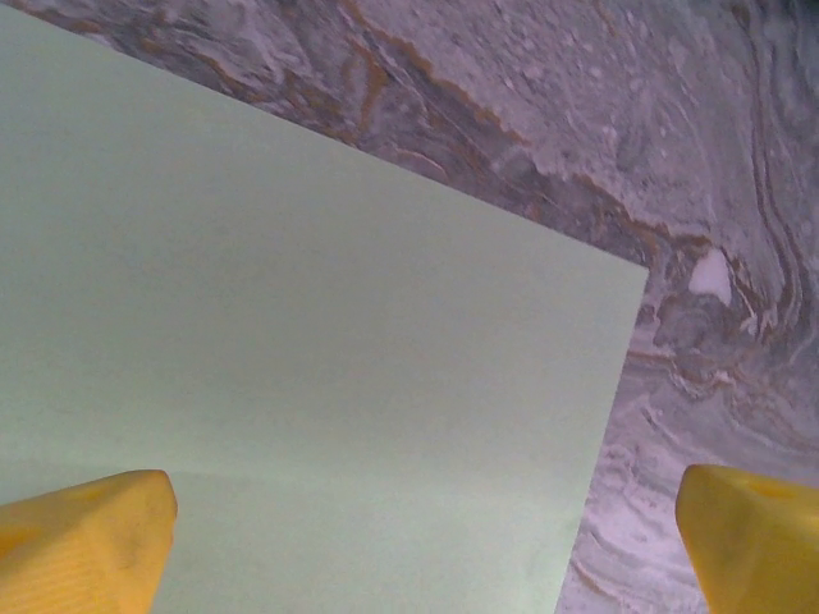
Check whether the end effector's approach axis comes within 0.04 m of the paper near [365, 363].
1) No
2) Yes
2)

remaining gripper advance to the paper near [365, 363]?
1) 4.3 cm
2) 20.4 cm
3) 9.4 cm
1)

